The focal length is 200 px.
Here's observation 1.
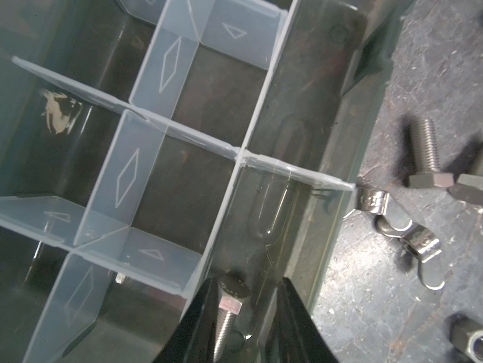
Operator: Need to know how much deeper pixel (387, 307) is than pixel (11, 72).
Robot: Pixel (387, 307) is 2.0 inches farther back.
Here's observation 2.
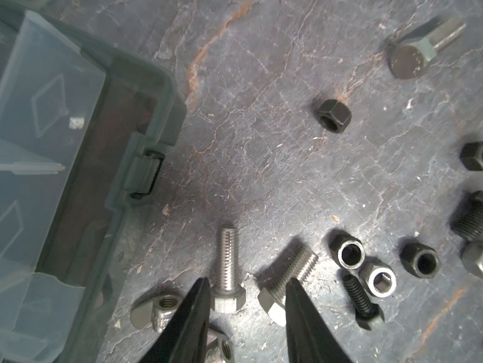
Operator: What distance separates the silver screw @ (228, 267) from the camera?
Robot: Roughly 5.7 inches.
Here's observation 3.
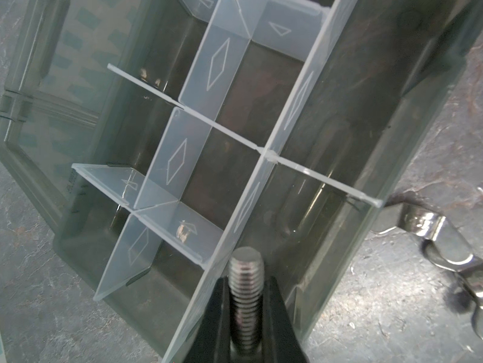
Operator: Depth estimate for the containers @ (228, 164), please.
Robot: Estimated at 6.9 inches.
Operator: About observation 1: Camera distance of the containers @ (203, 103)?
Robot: 6.3 inches or so.
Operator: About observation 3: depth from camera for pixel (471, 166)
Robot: About 5.0 inches from the camera.
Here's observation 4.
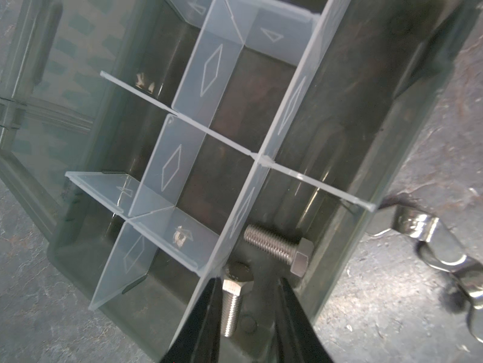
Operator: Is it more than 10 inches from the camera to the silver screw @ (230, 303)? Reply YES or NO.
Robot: NO.
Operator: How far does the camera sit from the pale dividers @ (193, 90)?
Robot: The camera is 5.3 inches from the pale dividers @ (193, 90).
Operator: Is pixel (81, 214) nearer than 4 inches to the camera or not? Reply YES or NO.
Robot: NO.
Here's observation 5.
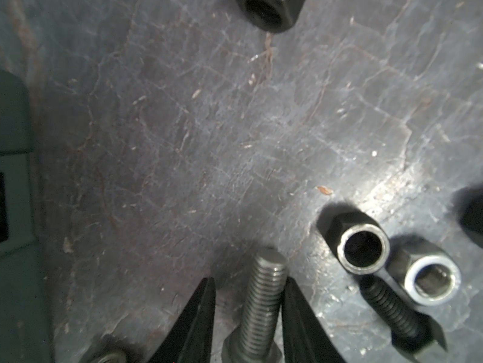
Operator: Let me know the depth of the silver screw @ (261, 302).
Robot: Its depth is about 3.3 inches.
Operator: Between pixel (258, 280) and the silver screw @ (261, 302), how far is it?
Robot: About 0.3 inches, straight-line.
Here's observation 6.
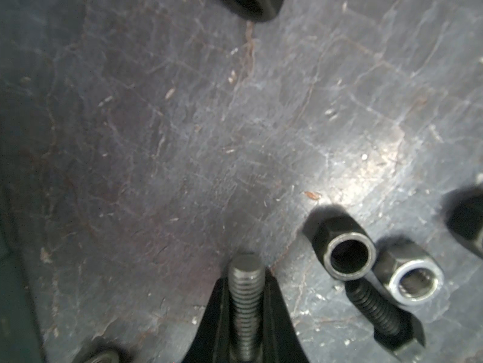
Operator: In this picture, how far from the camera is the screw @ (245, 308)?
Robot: It's 3.0 inches away.
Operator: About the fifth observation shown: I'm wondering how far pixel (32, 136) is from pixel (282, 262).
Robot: Looks like 4.9 inches.
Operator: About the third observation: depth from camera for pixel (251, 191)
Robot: I'd estimate 4.9 inches.
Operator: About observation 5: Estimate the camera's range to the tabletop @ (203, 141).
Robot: Approximately 3.5 inches.
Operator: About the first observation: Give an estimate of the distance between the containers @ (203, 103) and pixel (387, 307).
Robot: Best guess: 8.2 inches.
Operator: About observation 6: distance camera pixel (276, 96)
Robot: That's 2.9 inches.
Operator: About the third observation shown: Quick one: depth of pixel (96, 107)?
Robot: Around 8.8 inches.
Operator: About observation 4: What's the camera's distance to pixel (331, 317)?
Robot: That's 6.1 inches.
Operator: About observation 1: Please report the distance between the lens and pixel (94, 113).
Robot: The camera is 6.3 inches from pixel (94, 113).
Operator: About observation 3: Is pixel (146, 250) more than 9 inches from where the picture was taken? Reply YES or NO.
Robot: NO.
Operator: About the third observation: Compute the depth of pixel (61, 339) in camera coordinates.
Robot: I'd estimate 9.8 inches.
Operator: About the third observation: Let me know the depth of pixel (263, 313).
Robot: Roughly 2.7 inches from the viewpoint.
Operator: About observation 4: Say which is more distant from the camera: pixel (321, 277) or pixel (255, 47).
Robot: Pixel (255, 47).
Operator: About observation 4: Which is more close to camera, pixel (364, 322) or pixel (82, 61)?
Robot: I'd say pixel (364, 322).
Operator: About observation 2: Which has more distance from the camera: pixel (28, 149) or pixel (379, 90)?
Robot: Pixel (379, 90), it's more distant.
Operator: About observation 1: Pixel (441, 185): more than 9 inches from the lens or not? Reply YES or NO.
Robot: NO.
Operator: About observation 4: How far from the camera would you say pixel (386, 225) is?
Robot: Pixel (386, 225) sits about 5.4 inches away.
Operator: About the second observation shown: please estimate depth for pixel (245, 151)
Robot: Close to 6.0 inches.
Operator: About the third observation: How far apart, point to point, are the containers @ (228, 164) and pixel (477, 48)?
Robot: Looks like 7.2 inches.
